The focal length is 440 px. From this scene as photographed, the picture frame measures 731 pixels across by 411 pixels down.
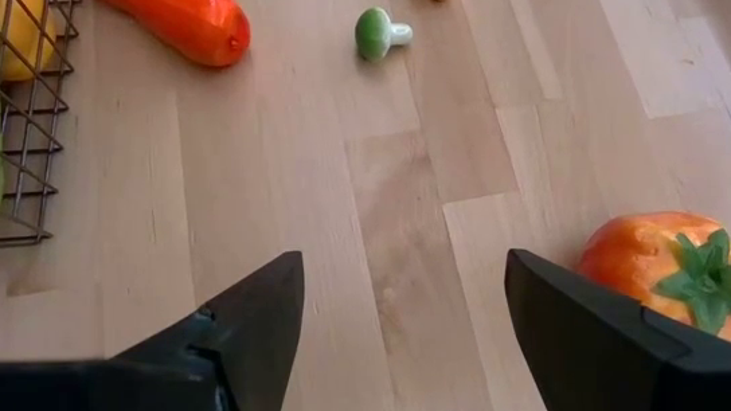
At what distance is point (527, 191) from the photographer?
0.256 metres

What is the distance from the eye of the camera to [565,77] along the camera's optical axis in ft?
0.920

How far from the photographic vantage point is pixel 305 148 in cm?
25.6

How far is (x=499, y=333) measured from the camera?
0.230 metres

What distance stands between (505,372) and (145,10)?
11.40 inches

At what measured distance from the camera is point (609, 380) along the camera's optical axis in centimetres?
6.8

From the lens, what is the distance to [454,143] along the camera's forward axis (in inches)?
10.32

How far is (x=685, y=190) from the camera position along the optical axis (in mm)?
261

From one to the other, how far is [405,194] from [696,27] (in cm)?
24.0

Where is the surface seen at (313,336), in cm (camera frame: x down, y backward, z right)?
(6.8, -22.5, -2.7)

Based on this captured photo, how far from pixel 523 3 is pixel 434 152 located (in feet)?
0.429

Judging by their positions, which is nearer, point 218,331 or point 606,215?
point 218,331

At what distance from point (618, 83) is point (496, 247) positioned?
0.142m

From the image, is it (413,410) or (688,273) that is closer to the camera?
(688,273)

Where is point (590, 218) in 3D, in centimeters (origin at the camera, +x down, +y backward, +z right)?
(0.7, -25.3, 13.0)

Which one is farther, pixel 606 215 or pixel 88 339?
pixel 606 215

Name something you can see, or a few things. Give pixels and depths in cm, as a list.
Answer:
- green calyx [706,286]: 18.2 cm
- carrot [167,11]: 24.9 cm

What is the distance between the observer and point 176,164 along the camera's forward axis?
24.9cm
